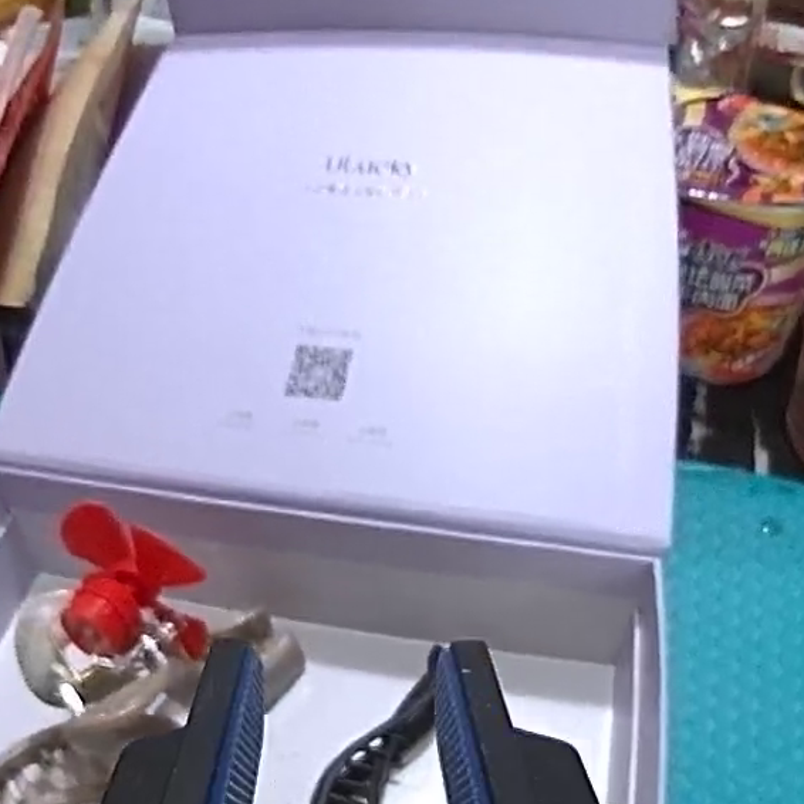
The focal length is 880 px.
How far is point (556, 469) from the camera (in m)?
0.25
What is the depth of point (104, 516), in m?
0.23
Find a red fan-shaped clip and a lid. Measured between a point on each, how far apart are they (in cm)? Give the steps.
Red fan-shaped clip: at (134, 564), depth: about 22.9 cm
Lid: at (370, 269), depth: about 29.0 cm
Gap in the image plane: about 11.1 cm
Depth gap = 29.0 - 22.9 = 6.1 cm
Distance = sqrt(gap in the image plane^2 + depth gap^2) = sqrt(11.1^2 + 6.1^2) = 12.7 cm
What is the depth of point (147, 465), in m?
0.27
